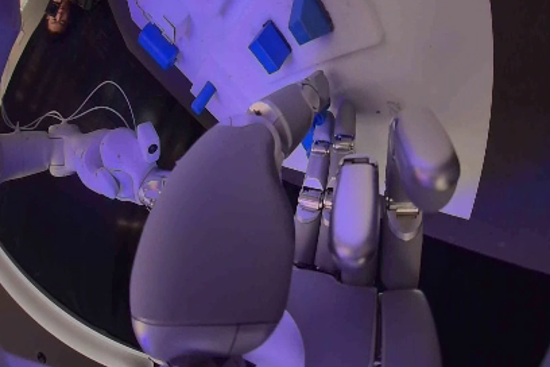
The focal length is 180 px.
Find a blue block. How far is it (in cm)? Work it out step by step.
Position in the image: (270, 46)
Endpoints: (259, 33), (282, 63)
Size in pixels = √((282 - 259)² + (63 - 33)²) = 38 px
True size ≈ 2.1 cm
Distance from the camera = focal length × true size / size in pixels = 180 × 2.1 / 38 = 9.9 cm
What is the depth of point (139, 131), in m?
0.275
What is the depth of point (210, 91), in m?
0.236
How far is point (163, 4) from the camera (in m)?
0.140
